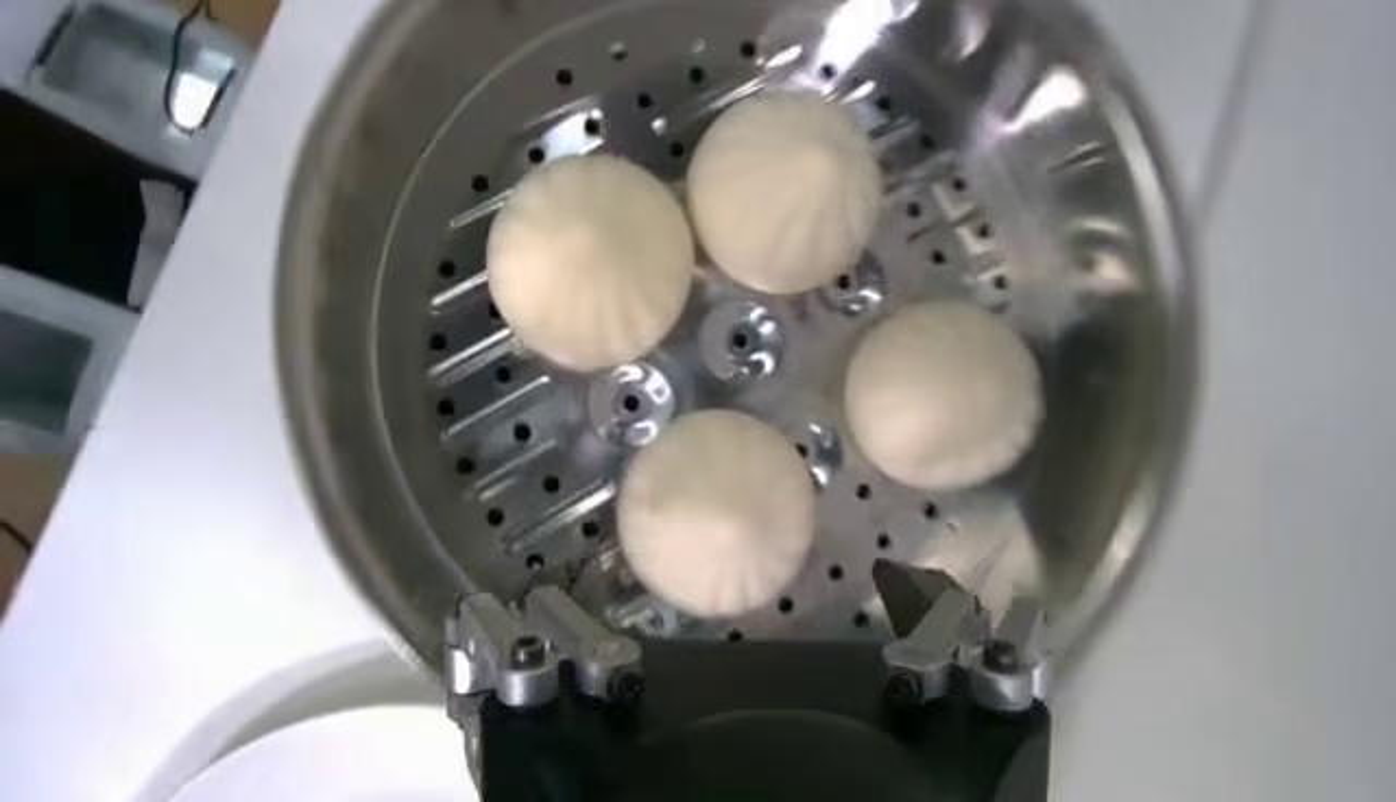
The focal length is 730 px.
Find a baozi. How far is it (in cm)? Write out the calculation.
Pixel: (714, 511)
Opposite edges: (717, 410), (717, 615)
Size in pixels = 615 - 410 = 205 px
Physical size: about 7.6 cm
Distance = focal length * physical size / size in pixels = 730 * 7.6 / 205 = 27.1 cm
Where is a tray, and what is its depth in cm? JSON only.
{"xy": [472, 360], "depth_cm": 27.6}
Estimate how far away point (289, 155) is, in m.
0.416
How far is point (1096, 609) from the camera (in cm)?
24.3
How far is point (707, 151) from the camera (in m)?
0.266
